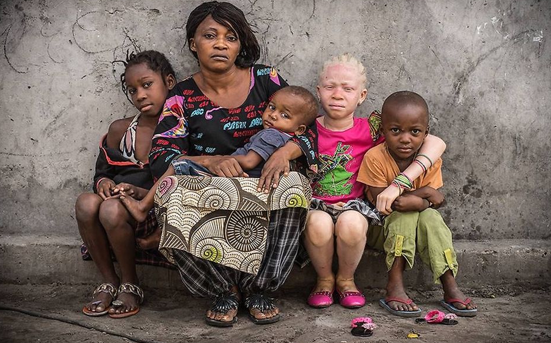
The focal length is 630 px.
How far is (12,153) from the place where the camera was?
4089mm

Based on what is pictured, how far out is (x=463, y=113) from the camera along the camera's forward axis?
409cm

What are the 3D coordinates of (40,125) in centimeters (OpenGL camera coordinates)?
(-152, 30, -409)

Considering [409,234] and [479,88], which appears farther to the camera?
[479,88]

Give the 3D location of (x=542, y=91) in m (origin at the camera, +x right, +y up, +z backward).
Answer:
(1.74, 0.52, -4.09)

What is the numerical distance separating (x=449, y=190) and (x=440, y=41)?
971mm

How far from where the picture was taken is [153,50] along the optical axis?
157 inches

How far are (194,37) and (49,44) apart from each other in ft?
3.36

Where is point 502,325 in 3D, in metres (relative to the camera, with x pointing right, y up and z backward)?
(1.19, -0.81, -3.29)

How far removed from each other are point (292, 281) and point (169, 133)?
118 centimetres

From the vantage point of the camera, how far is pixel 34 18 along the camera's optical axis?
4016 millimetres

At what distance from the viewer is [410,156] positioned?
3.65 m

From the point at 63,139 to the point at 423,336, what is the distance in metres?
2.53

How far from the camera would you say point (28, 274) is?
12.9ft

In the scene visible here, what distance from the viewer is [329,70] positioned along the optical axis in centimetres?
378

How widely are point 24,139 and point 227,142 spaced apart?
1408 mm

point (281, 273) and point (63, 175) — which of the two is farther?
point (63, 175)

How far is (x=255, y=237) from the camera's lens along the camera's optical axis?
3.24 metres

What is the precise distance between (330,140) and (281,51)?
714 millimetres

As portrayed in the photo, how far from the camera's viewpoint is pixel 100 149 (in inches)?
149

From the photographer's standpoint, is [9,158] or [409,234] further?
[9,158]
